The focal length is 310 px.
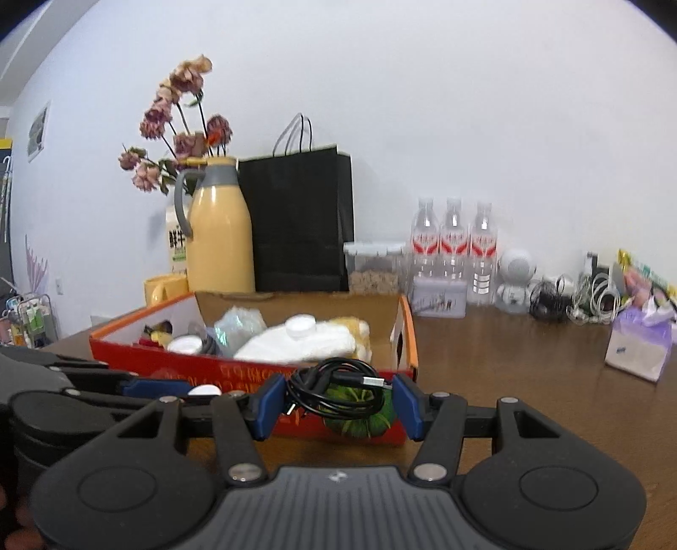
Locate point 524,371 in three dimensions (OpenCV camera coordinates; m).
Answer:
(0.227, 0.081, 0.334)

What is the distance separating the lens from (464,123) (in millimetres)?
573

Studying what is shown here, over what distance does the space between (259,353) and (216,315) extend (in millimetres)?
230

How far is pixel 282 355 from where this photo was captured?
272mm

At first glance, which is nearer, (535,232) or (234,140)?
(535,232)

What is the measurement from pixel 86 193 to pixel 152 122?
2.685 feet

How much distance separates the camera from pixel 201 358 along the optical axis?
228mm

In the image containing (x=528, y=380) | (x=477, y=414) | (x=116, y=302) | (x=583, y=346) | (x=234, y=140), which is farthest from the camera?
(x=116, y=302)

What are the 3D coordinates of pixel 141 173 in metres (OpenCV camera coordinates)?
(-0.451, -0.302, 0.569)

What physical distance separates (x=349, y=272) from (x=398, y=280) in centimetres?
9.8

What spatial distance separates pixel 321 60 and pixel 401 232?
0.491 m

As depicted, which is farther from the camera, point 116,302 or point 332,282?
point 116,302

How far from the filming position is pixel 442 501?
0.046m

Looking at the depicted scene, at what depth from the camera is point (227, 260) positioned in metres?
0.558

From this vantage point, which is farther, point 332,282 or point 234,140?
point 234,140

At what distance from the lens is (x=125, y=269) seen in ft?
3.175

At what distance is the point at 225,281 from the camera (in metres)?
0.564

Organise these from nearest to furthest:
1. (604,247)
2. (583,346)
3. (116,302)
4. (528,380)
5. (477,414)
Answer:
(477,414)
(528,380)
(583,346)
(604,247)
(116,302)

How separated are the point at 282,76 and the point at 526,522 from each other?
0.896m

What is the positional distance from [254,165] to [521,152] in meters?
0.598

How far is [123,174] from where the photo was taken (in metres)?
0.875

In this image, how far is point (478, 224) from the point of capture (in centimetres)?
60.3

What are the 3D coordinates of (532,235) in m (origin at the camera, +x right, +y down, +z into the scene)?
(0.427, -0.156, 0.593)
